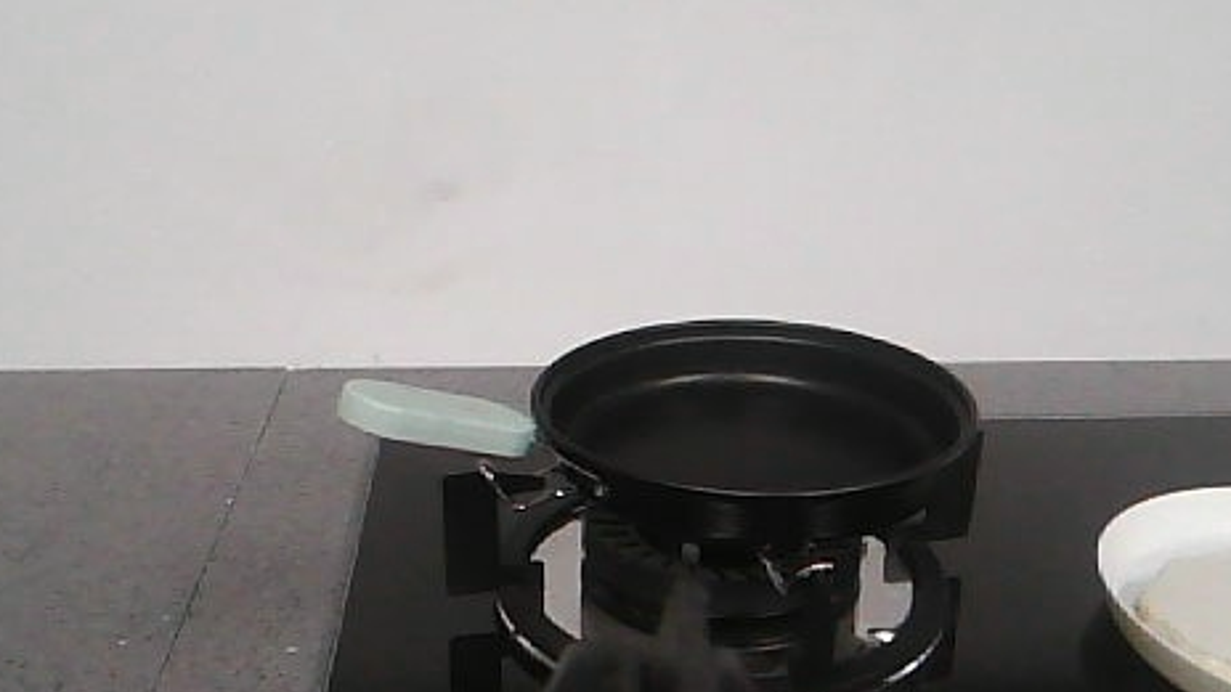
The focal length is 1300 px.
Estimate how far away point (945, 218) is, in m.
0.755
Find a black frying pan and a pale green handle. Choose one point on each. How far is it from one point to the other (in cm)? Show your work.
Black frying pan: pixel (752, 433), depth ≈ 53.3 cm
Pale green handle: pixel (391, 409), depth ≈ 39.4 cm
Offset in the image plane ≈ 11.9 cm
Depth offset = 53.3 − 39.4 = 13.9 cm
Total distance = √(offset in the image plane² + depth offset²) = √(11.9² + 13.9²) = 18.3 cm
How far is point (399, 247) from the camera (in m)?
0.728
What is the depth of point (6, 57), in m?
0.662
